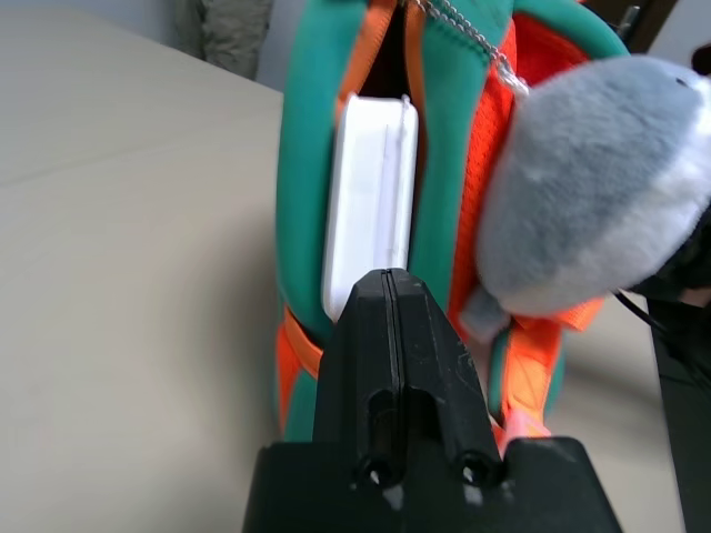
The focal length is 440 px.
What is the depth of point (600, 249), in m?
0.135
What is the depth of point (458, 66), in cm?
15.1
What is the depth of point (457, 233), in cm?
16.5
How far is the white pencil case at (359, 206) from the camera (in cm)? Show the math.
Actual size ≈ 3.0 cm
Endpoints: (329, 204), (412, 212)
Size in pixels = √((412 - 329)² + (212 - 204)²) = 83 px
Depth = focal length · actual size / size in pixels = 440 · 3.0 / 83 = 15.9 cm
